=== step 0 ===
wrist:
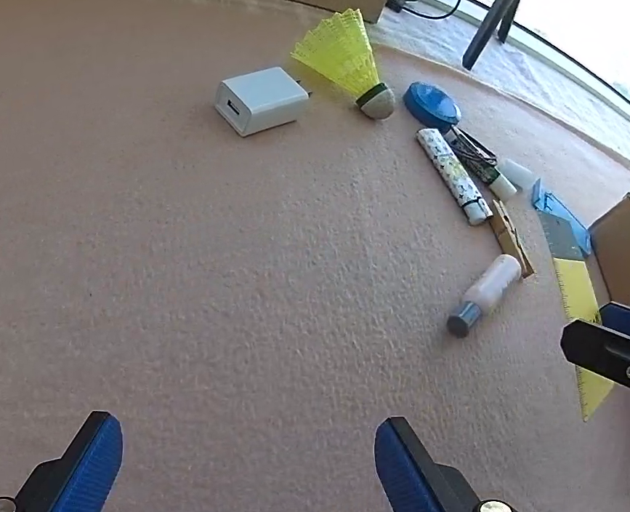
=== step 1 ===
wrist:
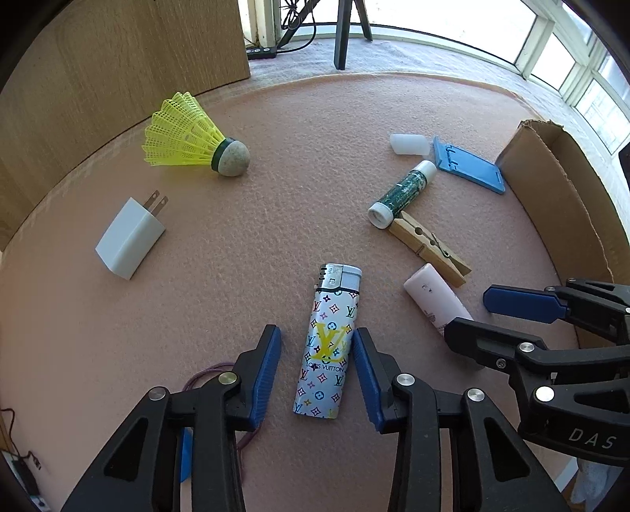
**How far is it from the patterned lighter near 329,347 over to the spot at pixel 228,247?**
8 cm

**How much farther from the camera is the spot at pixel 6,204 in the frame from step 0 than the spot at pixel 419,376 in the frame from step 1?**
6 cm

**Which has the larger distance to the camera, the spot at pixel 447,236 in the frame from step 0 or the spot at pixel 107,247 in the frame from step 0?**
the spot at pixel 447,236 in the frame from step 0

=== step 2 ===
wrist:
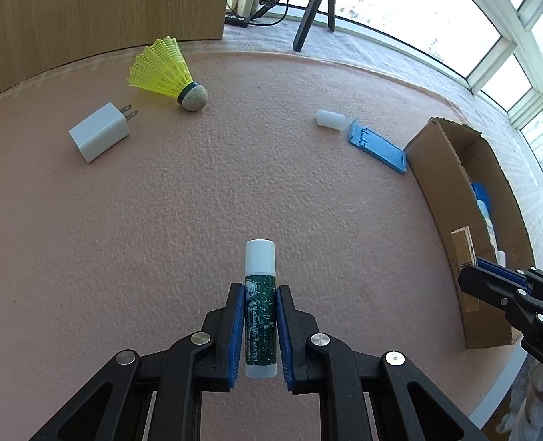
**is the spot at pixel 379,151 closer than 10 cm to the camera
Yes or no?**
no

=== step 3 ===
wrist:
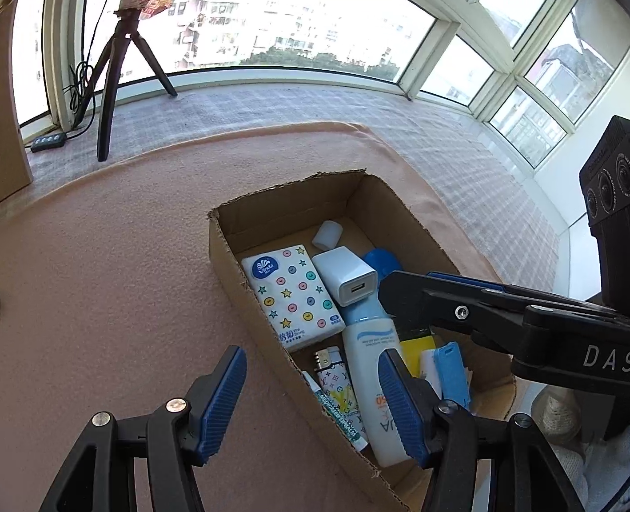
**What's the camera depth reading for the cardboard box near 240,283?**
15 cm

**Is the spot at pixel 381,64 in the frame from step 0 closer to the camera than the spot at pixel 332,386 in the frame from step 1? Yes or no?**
no

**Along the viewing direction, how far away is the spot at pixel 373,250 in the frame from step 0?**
25 cm

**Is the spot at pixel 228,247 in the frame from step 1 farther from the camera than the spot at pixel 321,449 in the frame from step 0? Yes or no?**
no

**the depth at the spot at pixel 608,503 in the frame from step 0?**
23 cm

